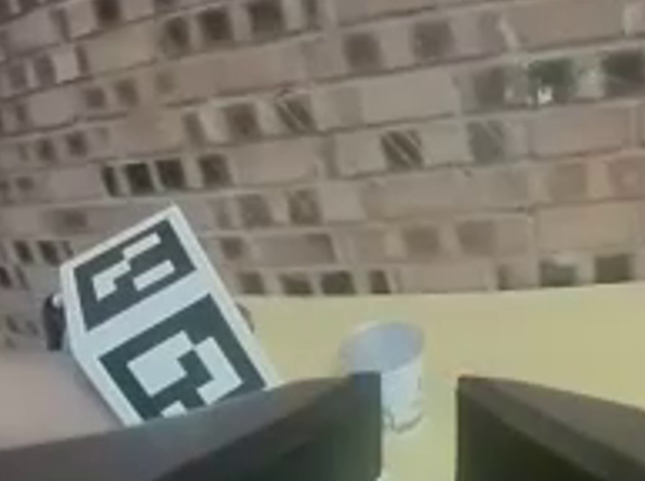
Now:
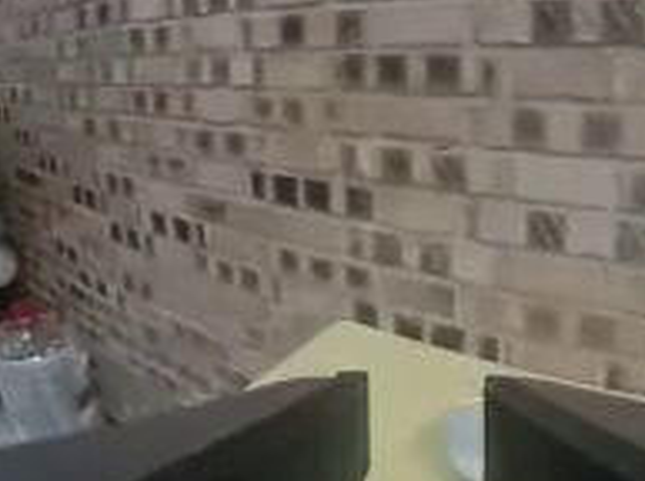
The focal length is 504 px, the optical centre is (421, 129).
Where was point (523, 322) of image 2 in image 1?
[403, 247]
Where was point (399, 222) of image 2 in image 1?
[258, 179]
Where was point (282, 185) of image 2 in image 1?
[134, 174]
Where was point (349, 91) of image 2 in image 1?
[177, 58]
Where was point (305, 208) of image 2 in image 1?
[163, 192]
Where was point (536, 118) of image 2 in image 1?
[366, 41]
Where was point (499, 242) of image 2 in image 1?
[360, 173]
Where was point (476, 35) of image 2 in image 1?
out of view
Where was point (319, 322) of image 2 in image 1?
hidden
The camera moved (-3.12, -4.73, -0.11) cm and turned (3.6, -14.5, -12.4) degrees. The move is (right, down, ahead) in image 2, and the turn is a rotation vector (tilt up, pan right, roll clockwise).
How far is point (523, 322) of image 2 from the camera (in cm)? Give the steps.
In image 1: (403, 247)
Lens distortion: too large to triangulate
Estimated depth ≈ 60.5 cm
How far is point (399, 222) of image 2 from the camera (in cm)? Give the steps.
In image 1: (258, 179)
Lens distortion: small
Without the rotation = (258, 179) rotated by (-3.6, 14.5, 12.4) degrees = (380, 187)
Shift in y = 187 − 222 = -35 px
Pixels from centre = 187 − 129 = 58 px
Depth = (focal length × move down − pixels from centre × move ahead) ÷ shift = (504 × (-4.73) − 58 × (-0.11)) ÷ (-35) = (-2383.92 − (-6.38)) ÷ (-35) = -2377.54 ÷ (-35) = 67.9 cm
